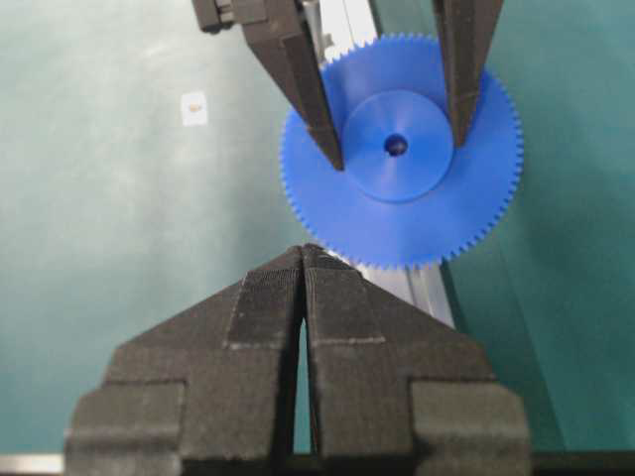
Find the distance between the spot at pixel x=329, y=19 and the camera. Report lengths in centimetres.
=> Around 46.5 cm.
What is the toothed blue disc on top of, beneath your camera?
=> It is on top of a light-coloured metallic bar or rail.
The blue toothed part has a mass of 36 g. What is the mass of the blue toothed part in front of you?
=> The blue toothed part has a mass of 36 g.
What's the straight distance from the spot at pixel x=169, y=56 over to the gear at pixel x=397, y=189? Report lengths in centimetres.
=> Around 31.9 cm.
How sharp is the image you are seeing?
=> Slightly soft and blurry
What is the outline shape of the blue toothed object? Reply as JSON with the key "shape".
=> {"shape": "circle"}
